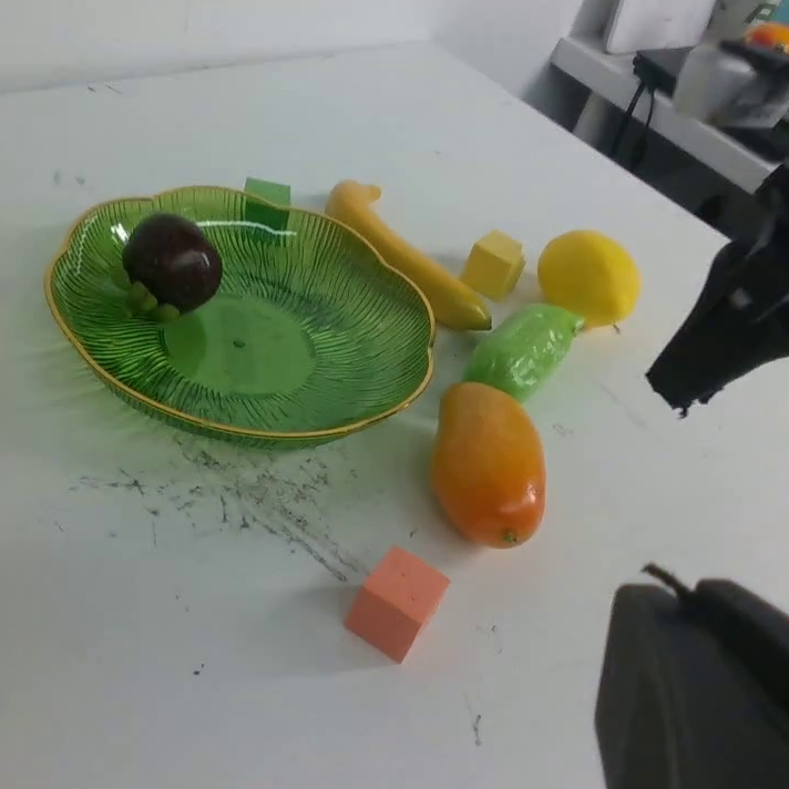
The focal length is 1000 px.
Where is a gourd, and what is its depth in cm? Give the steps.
Position in the image: (524, 348)
Opposite edges: (495, 329), (553, 372)
Apparent size = sqrt((553 - 495)**2 + (372 - 329)**2) = 72 px
True size ~ 4.9 cm
Distance from the camera = focal length * true size / apparent size = 1000 * 4.9 / 72 = 68.1 cm
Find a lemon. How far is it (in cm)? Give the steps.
Position in the image: (588, 277)
Opposite edges: (544, 247), (634, 307)
Apparent size = sqrt((634 - 544)**2 + (307 - 247)**2) = 108 px
True size ~ 8.3 cm
Distance from the camera = focal length * true size / apparent size = 1000 * 8.3 / 108 = 76.9 cm
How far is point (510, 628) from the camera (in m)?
0.553
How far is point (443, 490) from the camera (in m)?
0.562
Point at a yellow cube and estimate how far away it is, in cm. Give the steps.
Position in the image: (493, 263)
Opposite edges: (470, 253), (520, 278)
Apparent size = sqrt((520 - 470)**2 + (278 - 253)**2) = 56 px
True size ~ 4.3 cm
Distance from the camera = focal length * true size / apparent size = 1000 * 4.3 / 56 = 76.8 cm
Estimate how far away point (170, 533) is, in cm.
54.2
